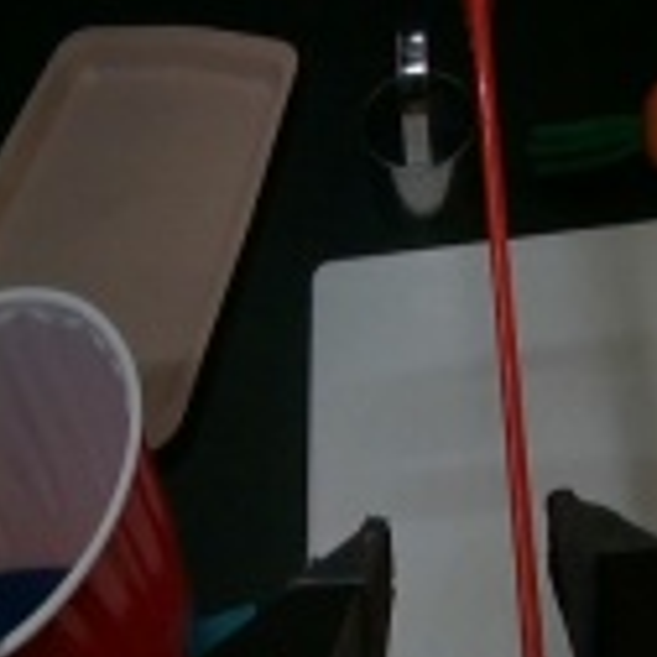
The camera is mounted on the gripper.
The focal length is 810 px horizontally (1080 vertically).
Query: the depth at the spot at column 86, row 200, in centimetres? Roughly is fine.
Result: 47
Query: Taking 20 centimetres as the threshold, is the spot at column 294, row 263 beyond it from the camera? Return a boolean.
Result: True
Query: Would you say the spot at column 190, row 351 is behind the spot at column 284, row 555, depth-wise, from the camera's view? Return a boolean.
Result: True
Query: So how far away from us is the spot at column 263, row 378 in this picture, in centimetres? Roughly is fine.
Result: 38
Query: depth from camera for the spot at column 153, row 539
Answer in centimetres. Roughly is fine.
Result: 25
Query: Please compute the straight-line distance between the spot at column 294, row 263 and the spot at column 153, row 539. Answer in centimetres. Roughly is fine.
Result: 18
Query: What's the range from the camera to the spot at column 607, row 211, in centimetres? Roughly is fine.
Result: 39
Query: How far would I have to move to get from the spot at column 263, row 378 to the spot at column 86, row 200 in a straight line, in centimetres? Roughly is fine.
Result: 15
